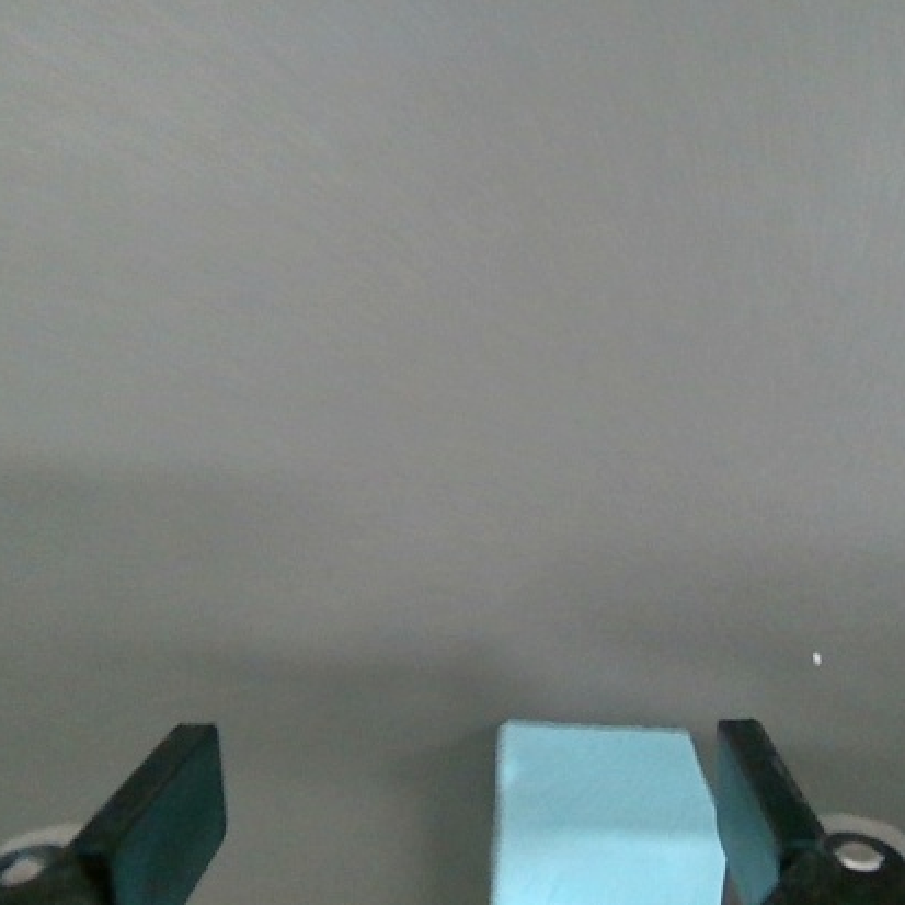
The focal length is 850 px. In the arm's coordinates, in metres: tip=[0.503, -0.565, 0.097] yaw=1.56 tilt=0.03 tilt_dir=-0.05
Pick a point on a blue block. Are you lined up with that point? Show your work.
Blue block: pixel (610, 857)
Going straight down, the gripper lands at: (494, 615)
Error right in the image ≈ 0.030 m
Error up in the image ≈ -0.046 m
Image right, in the arm's axes = (cos(yaw), sin(yaw)) = (cos(1.56), sin(1.56)) = (0.011, 1.000)
Image up, in the arm's axes = (-sin(yaw), cos(yaw)) = (-1.000, 0.011)
Move = error right × image right + error up × image up = 0.030 × (0.011, 1.000) + (-0.046) × (-1.000, 0.011) = (0.046, 0.029) m
New position = tip + move = (0.503, -0.565) + (0.046, 0.029) = (0.549, -0.536) m
Distance to move = √(0.046² + 0.029²) = 0.054 m
Lined up (within 0.02 m)? 0.054 ≥ 0.02, so no
